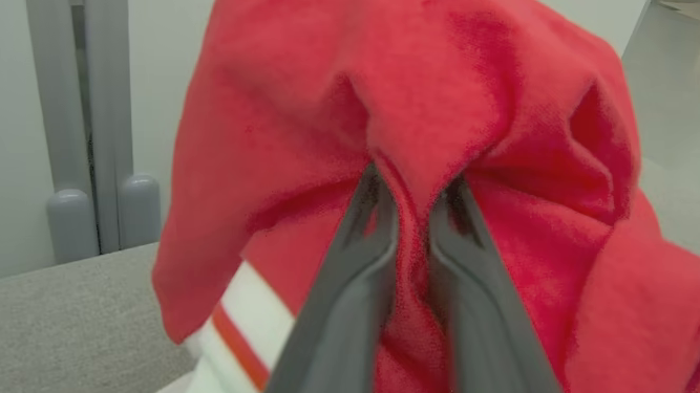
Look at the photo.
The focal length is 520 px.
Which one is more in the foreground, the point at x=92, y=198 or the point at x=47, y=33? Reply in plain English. Out of the point at x=92, y=198 and the point at x=47, y=33, closest to the camera is the point at x=47, y=33.
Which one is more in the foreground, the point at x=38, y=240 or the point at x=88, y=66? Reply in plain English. Out of the point at x=38, y=240 and the point at x=88, y=66, closest to the camera is the point at x=88, y=66.
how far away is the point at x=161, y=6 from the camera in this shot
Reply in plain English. Along the camera's viewing axis, the point at x=161, y=6 is 485 mm out.
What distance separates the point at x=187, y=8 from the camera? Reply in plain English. The photo places the point at x=187, y=8 at a depth of 497 mm.
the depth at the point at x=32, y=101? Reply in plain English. The z-distance from the camera to the point at x=32, y=101 is 477 mm.
